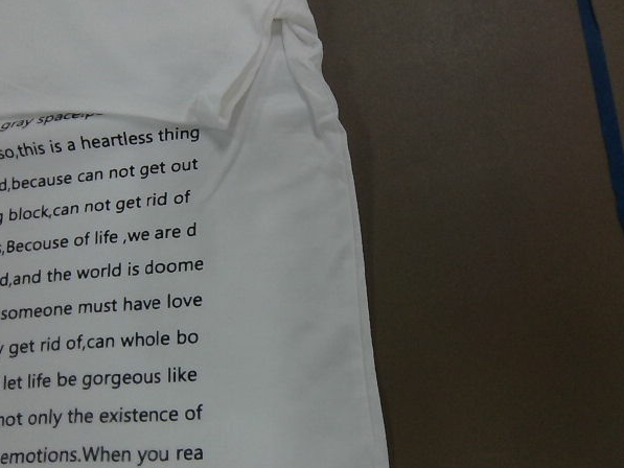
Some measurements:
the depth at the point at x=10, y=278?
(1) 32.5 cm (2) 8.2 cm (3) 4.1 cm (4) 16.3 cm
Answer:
1
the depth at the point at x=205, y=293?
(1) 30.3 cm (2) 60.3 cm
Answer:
1
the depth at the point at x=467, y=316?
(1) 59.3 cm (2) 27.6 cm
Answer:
2
